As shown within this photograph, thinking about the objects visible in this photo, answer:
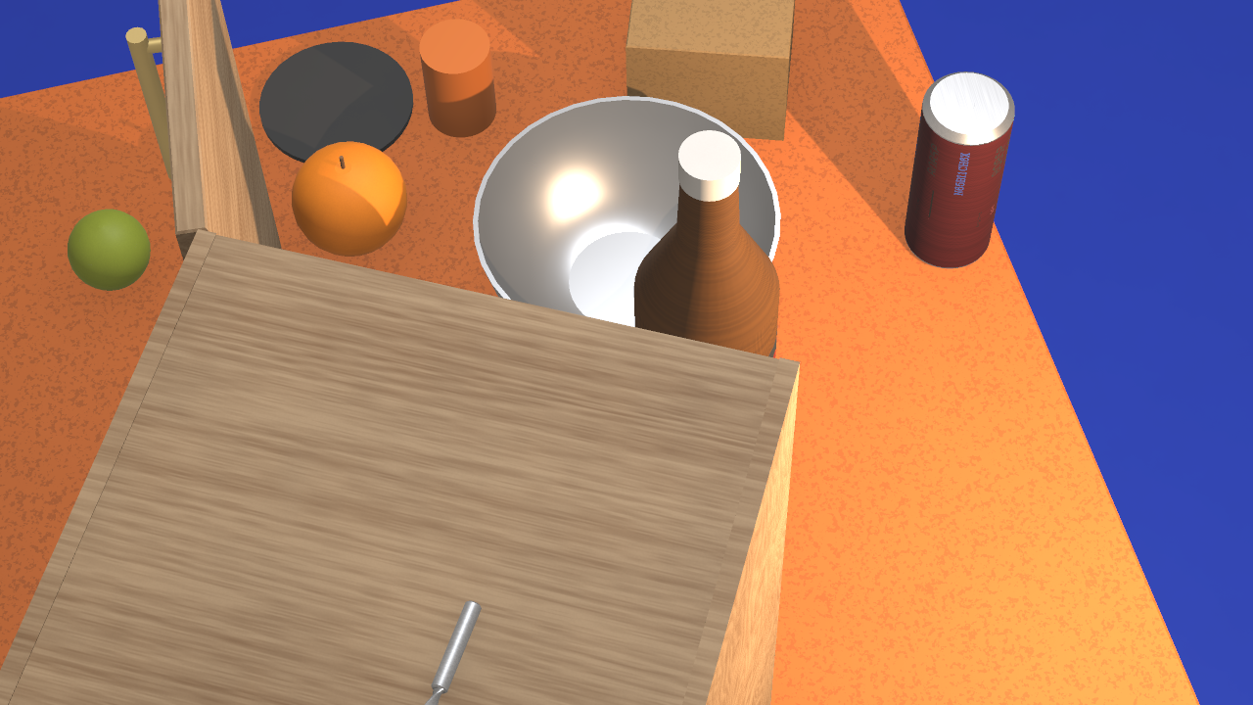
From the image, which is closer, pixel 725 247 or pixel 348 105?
pixel 725 247

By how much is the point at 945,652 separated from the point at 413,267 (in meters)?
0.41

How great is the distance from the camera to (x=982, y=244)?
1445 millimetres

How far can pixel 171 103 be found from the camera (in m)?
1.05

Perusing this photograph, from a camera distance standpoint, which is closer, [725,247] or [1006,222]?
[725,247]

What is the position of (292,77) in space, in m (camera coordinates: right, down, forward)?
(-0.218, -0.179, 1.543)

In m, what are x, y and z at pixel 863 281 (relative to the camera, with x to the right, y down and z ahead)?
(0.146, -0.044, 1.456)

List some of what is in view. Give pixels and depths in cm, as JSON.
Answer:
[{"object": "coaster", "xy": [336, 99], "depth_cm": 153.3}, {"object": "box", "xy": [715, 59], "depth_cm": 145.1}]

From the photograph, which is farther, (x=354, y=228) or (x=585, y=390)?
(x=354, y=228)

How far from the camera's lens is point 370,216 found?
4.680ft

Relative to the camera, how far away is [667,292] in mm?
1202

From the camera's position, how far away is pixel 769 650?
1.18m

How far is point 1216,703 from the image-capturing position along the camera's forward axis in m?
2.22

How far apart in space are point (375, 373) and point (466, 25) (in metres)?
0.55

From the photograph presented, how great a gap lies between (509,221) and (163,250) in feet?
0.72

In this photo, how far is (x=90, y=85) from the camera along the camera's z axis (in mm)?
1547

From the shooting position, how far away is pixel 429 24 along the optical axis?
1.57 metres

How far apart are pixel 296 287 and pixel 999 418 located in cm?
54.3
